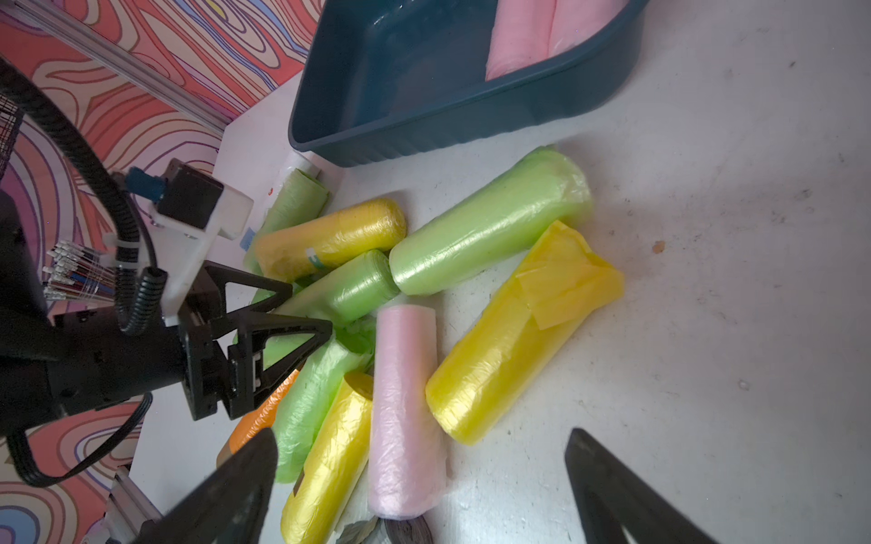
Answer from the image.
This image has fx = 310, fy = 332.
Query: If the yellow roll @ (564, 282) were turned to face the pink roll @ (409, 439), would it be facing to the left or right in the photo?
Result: left
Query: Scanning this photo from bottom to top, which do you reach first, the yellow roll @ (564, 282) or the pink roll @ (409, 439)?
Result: the pink roll
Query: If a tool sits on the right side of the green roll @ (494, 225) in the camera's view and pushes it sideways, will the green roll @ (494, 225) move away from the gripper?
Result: no
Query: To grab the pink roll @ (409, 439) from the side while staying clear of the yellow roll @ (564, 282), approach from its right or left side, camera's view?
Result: left
